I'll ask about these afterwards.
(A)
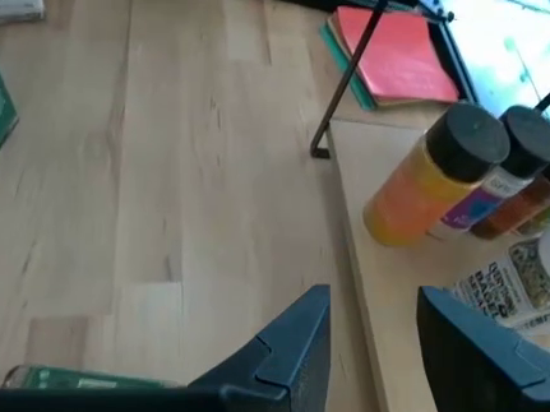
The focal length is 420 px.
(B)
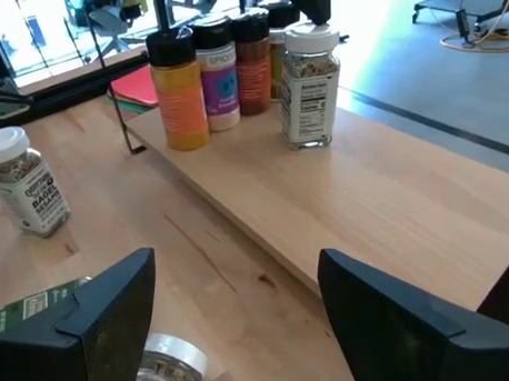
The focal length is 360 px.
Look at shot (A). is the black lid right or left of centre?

right

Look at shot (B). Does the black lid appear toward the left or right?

left

